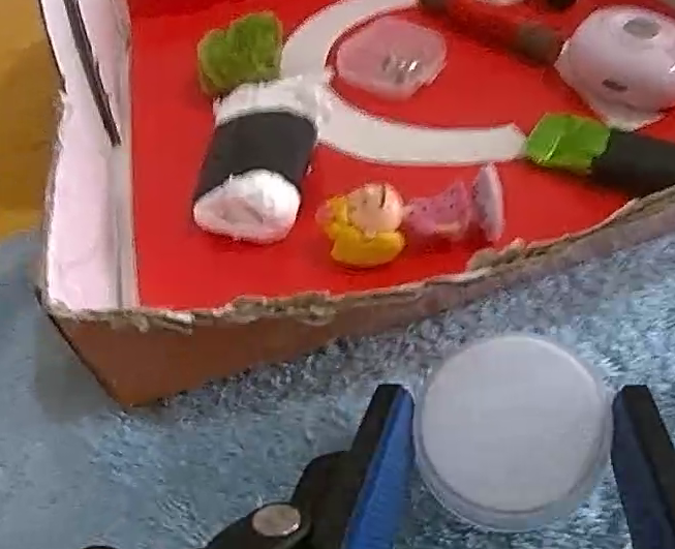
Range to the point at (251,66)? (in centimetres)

22cm

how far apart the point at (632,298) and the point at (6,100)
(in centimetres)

28cm

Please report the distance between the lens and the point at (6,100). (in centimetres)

27cm

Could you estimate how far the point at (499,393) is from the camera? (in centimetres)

12cm

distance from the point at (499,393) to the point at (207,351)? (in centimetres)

7cm

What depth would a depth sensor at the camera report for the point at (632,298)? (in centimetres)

17cm

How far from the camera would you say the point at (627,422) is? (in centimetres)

10cm

